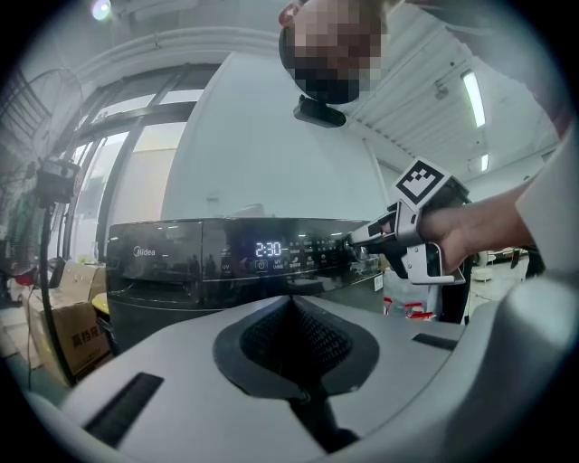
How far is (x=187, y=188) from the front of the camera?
3.032 feet

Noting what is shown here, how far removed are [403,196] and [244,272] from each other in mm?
260

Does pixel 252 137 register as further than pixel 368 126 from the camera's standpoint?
No

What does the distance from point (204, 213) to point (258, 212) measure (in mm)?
812

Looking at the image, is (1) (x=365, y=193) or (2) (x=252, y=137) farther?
(1) (x=365, y=193)

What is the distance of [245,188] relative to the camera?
42.65 inches

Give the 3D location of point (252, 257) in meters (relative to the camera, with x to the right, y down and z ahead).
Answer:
(-0.058, 0.044, 0.216)

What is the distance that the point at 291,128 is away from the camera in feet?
4.417

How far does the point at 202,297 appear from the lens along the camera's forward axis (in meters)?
0.179

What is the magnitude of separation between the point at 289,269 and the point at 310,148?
1.538m

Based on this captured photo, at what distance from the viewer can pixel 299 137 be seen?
1360 mm

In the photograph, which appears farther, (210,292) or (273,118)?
(273,118)

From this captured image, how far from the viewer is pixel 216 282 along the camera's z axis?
0.626ft

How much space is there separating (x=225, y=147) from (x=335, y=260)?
134.1cm

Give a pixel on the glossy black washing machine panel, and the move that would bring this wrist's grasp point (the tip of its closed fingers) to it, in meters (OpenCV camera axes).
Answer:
(180, 263), offset (-0.181, -0.001, 0.071)

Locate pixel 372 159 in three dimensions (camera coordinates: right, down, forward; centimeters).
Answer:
(128.8, -109.8, 175.5)

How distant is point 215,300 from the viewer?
0.603 ft

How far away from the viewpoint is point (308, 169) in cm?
131.3
